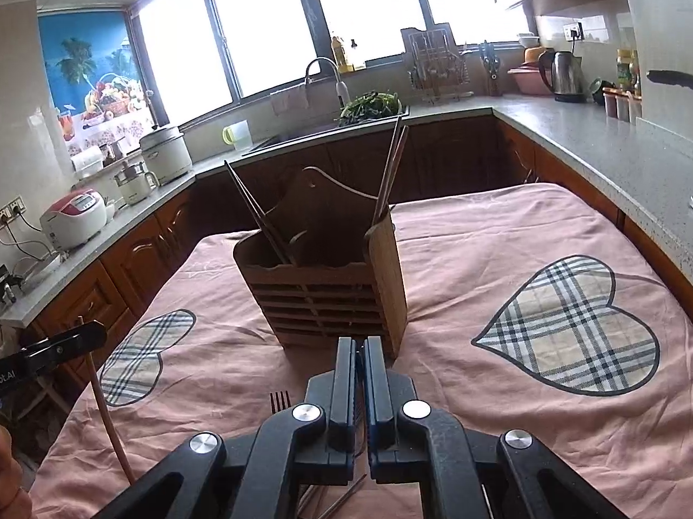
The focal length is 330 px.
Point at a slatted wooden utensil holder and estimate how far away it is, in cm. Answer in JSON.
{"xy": [342, 285], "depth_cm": 29.7}
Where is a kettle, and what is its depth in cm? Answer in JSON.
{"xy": [565, 68], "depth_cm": 100.1}
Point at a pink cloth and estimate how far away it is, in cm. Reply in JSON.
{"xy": [457, 280], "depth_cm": 40.1}
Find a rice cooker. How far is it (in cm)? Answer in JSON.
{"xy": [165, 153], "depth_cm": 152.3}
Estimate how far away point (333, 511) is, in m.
0.200
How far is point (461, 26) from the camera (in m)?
1.551
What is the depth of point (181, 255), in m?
1.401
